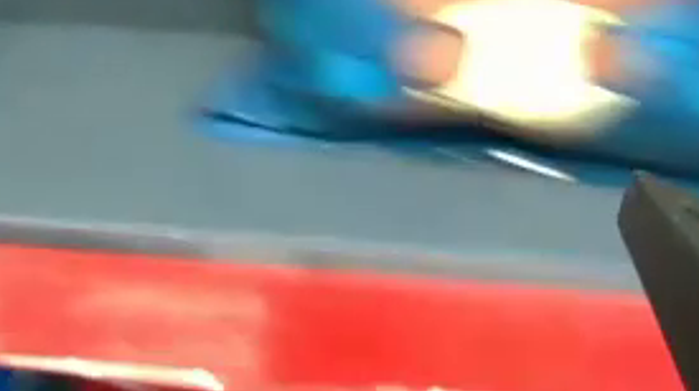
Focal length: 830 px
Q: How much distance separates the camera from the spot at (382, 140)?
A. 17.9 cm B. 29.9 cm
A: B
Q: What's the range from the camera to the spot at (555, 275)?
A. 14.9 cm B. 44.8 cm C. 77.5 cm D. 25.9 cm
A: D
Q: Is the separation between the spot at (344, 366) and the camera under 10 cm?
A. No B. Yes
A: A
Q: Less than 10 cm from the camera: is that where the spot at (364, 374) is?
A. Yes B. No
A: B
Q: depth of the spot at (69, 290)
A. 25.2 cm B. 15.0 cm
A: A
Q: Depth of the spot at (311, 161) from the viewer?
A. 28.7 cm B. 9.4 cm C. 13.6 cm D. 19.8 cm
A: A
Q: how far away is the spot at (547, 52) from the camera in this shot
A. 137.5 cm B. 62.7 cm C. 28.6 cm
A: C
